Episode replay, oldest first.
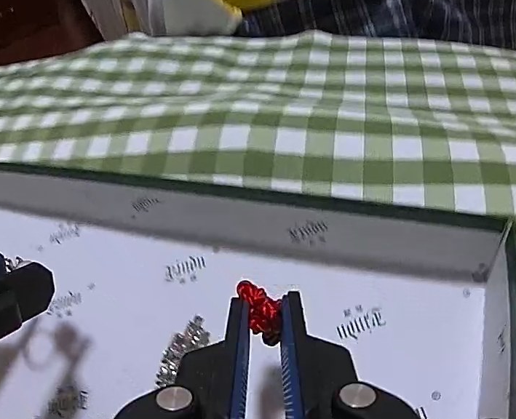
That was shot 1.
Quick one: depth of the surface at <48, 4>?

About 175 centimetres

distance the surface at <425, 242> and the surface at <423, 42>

About 24 centimetres

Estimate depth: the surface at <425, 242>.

About 16 centimetres

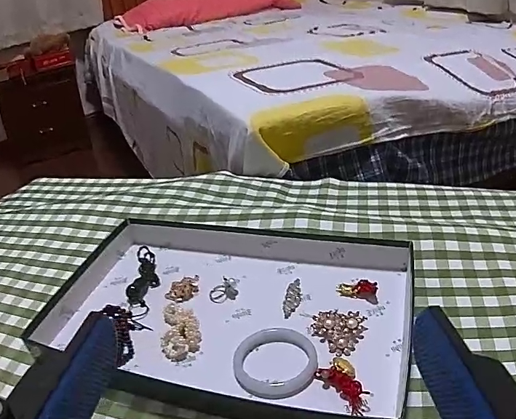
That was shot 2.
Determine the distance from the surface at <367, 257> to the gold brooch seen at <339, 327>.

About 10 centimetres

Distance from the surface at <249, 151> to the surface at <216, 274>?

About 27 centimetres

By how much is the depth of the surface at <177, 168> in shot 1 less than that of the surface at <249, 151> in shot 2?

46 centimetres

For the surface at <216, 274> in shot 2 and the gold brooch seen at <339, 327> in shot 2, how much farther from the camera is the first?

About 9 centimetres

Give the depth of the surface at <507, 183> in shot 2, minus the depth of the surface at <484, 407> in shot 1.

94 centimetres

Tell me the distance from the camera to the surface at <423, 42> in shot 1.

About 33 centimetres

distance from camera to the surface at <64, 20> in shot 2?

About 218 centimetres

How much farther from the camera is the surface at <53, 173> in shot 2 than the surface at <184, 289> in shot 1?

187 centimetres

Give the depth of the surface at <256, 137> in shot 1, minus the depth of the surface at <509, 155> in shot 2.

-77 centimetres

